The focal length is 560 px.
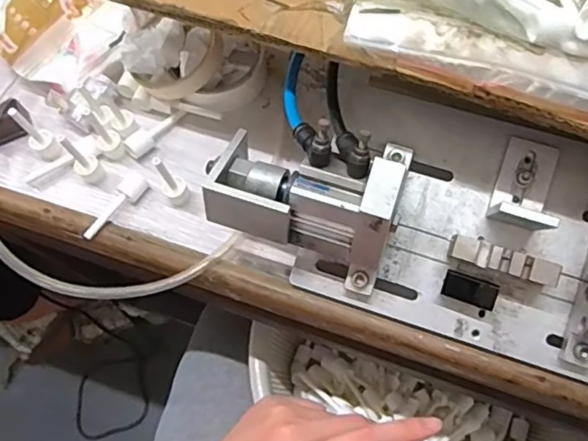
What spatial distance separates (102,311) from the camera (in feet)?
3.742

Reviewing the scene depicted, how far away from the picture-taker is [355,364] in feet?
2.116

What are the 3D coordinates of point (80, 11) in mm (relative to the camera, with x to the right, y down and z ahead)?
(-200, -198, 532)

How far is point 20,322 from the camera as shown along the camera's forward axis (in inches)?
42.98

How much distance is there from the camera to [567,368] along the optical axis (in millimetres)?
381

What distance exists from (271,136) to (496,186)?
196 millimetres

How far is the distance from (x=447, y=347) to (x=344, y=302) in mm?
82

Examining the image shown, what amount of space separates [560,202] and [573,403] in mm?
141

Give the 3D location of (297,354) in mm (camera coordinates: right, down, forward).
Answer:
(5, 161, 678)

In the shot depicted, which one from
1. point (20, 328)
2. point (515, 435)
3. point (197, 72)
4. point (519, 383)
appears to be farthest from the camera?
point (20, 328)

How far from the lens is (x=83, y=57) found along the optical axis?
48.7 centimetres

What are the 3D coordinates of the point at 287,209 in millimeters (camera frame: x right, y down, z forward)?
(-4, -7, 363)

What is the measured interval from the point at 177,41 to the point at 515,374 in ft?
1.238

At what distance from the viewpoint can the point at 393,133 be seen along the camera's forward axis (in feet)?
1.356

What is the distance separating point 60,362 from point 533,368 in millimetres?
997

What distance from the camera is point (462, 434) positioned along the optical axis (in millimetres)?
597

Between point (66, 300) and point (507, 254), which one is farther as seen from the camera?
point (66, 300)

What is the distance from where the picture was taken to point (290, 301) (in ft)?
1.403

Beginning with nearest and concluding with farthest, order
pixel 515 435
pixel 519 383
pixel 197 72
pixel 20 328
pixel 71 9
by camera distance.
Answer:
pixel 519 383 < pixel 197 72 < pixel 71 9 < pixel 515 435 < pixel 20 328

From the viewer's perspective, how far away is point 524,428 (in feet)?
2.077

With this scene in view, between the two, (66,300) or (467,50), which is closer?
(467,50)

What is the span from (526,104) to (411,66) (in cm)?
7.0

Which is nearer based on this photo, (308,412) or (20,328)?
(308,412)
